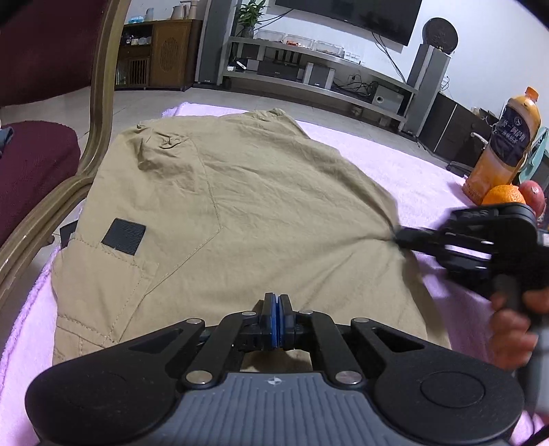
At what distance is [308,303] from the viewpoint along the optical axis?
154mm

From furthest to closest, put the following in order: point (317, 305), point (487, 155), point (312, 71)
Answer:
point (312, 71) > point (487, 155) > point (317, 305)

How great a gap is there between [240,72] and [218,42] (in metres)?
0.35

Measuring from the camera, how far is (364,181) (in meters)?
0.25

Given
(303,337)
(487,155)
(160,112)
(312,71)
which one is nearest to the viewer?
(303,337)

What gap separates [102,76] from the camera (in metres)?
0.22

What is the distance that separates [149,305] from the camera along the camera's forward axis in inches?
5.39

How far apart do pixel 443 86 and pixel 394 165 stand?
2323mm

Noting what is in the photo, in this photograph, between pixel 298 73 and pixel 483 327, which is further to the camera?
pixel 298 73

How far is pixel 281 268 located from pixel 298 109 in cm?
193.0

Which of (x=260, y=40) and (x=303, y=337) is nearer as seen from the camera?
(x=303, y=337)

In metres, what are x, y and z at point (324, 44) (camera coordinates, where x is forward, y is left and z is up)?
(1.640, -0.403, 1.650)

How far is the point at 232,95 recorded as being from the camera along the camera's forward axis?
1.77 meters

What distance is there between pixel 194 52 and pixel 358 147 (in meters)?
1.98

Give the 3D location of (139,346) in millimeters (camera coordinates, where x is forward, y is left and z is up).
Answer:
(68, 44, -33)

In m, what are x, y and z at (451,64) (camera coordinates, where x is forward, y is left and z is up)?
(1.512, -1.645, 1.664)

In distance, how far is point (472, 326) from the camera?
0.17 m

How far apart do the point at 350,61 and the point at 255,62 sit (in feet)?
2.60

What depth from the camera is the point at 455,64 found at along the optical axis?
1.50 metres

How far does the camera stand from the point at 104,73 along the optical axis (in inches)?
8.48

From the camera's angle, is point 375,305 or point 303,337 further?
point 375,305

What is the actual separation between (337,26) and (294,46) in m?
0.46

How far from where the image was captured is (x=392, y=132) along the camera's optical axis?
80.02 inches
